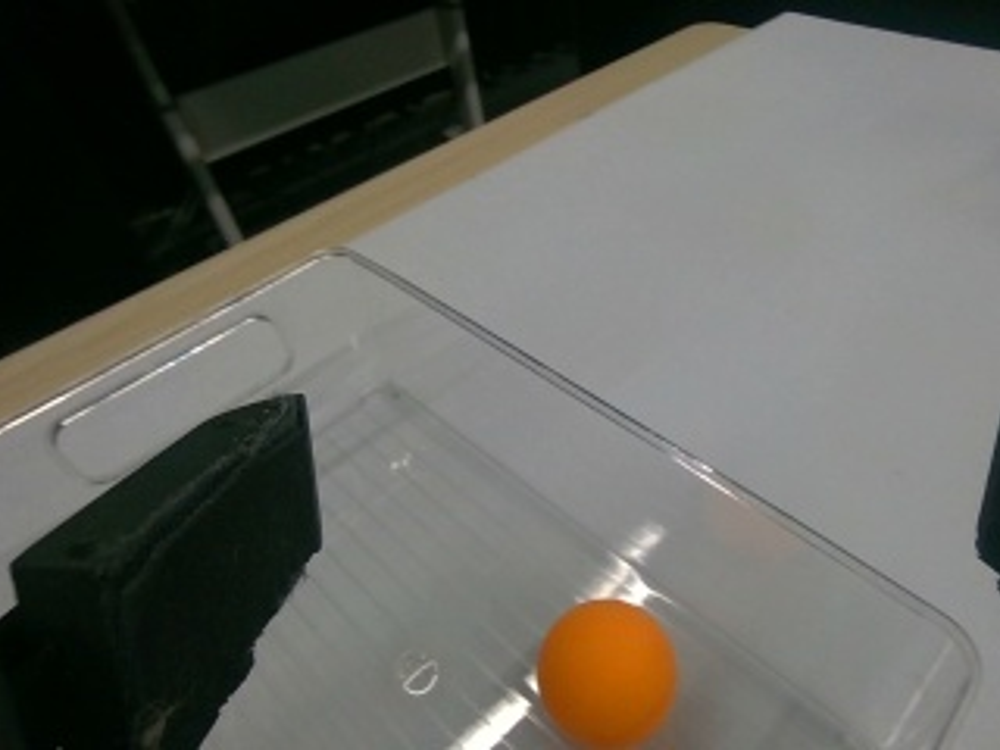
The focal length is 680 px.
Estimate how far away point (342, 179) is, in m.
1.927
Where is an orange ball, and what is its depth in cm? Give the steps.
Pixel: (607, 673)
Edge pixels: (539, 675), (676, 675)
Size in pixels = 676 - 539 = 137 px
True size ≈ 3.9 cm
Depth = focal length × true size / size in pixels = 680 × 3.9 / 137 = 19.4 cm
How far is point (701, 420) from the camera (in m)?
0.300
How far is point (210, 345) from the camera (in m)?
0.261
